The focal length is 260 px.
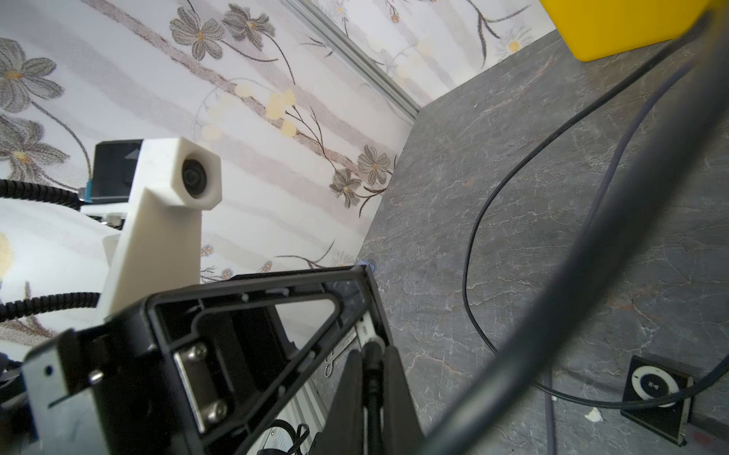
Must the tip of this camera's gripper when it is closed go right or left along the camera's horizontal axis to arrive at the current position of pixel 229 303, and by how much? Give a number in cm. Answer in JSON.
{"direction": "left", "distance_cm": 5.5}

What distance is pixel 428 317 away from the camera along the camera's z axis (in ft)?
1.193

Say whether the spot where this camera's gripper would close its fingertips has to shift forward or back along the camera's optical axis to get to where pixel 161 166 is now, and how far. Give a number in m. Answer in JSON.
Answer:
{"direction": "forward", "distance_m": 0.023}

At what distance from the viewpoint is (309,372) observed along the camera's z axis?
0.100m

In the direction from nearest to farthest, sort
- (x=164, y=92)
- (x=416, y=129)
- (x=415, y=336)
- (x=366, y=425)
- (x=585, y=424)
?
(x=366, y=425) → (x=585, y=424) → (x=415, y=336) → (x=164, y=92) → (x=416, y=129)

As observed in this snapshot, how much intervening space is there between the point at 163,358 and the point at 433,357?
0.309 m

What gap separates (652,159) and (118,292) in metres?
0.383

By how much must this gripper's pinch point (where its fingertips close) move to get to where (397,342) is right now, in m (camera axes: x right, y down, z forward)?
(0.041, 0.122, 0.293)

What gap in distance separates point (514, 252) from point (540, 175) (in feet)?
0.320

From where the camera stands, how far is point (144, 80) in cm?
50.2

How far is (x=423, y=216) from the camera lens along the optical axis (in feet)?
1.557

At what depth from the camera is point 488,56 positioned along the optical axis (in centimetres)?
54.7

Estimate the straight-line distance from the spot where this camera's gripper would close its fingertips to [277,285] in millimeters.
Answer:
46

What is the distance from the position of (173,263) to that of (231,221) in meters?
0.495

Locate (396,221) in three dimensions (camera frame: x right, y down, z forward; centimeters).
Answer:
(5.8, 0.0, 54.0)

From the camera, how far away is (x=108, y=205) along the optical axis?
113mm

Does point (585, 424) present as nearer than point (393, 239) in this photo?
Yes

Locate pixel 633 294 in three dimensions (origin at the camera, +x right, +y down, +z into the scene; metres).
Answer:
(0.211, 0.055, 0.205)

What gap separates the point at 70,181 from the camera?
46.0cm

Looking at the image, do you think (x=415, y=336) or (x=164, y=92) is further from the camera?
(x=164, y=92)

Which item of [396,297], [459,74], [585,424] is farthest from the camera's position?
[459,74]

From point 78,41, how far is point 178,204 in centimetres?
61.6

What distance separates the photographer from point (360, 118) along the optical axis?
0.719 meters

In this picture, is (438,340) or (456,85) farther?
(456,85)

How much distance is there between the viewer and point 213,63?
55.3cm

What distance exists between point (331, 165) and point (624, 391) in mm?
627

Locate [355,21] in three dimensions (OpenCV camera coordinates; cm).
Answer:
(-3.5, -45.4, 62.3)
